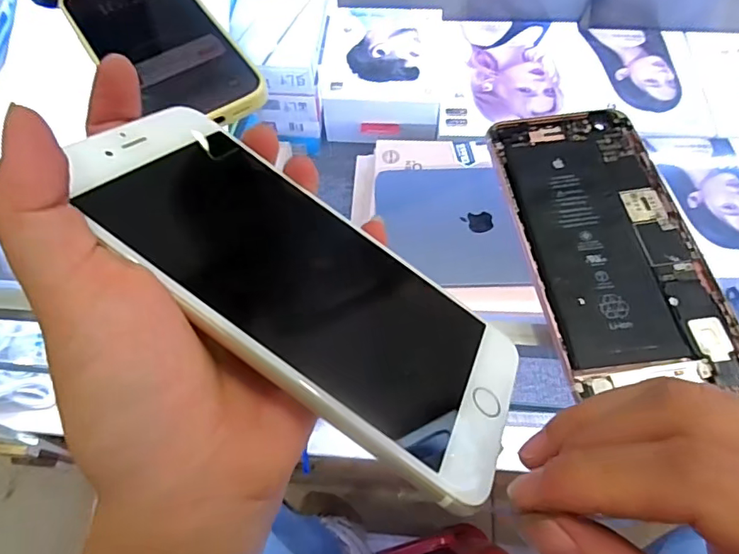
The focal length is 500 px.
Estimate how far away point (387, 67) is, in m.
0.60
